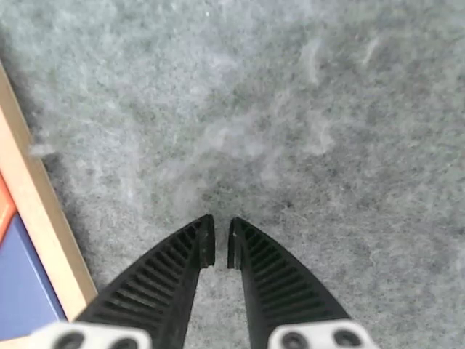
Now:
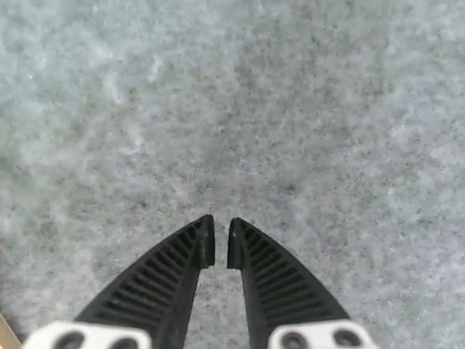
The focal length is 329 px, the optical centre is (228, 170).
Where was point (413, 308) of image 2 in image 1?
out of view
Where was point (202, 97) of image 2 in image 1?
[406, 100]
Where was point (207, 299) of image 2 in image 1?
hidden
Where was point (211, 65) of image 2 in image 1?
[433, 64]
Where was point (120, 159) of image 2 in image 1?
[278, 147]
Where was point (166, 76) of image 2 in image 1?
[373, 62]
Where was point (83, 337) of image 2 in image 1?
on the gripper
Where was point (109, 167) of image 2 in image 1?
[262, 153]
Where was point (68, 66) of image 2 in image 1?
[254, 13]
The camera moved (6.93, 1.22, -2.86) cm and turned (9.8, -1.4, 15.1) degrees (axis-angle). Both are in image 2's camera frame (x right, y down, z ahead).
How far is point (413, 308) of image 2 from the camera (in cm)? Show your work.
In image 1: out of view, so can't triangulate
Depth by eye ≈ 15.4 cm
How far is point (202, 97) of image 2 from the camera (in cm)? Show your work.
In image 1: (406, 100)
Lens distortion: small
With the camera's turn undone = (406, 100) rotated by (-9.8, 1.4, -15.1) degrees = (394, 112)
Disparity in x = 394 − 202 = 192 px
Pixels from centre = 394 − 228 = 166 px
Depth = (focal length × move right − pixels from centre × move ahead) / disparity = (329 × 6.93 − 166 × (-2.86)) / 192 = (2279.97 − (-474.76)) / 192 = 2754.73 / 192 = 14.3 cm
